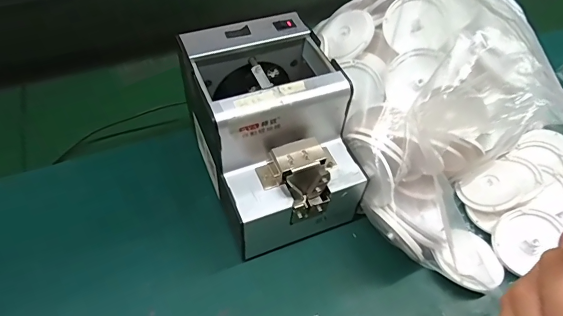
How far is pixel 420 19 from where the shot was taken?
0.407 m

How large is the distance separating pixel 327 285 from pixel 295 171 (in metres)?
0.122

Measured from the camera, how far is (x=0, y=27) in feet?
2.494

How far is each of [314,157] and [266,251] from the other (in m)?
0.110

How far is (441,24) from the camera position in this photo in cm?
41.3

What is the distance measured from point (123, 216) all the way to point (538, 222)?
43.0 cm

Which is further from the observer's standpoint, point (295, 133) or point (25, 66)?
point (25, 66)

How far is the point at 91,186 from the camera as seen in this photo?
17.69 inches

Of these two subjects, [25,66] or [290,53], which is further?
[25,66]

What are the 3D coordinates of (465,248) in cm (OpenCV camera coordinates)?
(19.2, 9.5, 40.9)

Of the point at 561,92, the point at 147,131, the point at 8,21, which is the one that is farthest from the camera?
the point at 8,21

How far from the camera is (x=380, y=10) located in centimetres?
43.8

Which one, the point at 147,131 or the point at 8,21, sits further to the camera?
the point at 8,21

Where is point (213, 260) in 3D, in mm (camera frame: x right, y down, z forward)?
(-68, 103, 391)

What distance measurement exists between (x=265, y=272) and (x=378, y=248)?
120 millimetres

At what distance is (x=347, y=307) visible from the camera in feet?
1.201

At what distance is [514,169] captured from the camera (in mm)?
437

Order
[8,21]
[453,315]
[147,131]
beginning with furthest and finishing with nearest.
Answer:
[8,21] > [147,131] > [453,315]

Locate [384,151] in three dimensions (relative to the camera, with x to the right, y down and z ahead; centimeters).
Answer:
(9.4, -0.6, 35.8)

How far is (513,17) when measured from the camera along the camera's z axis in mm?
420

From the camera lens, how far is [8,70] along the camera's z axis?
770mm

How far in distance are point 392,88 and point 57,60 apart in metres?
0.754

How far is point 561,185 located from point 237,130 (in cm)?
36.3
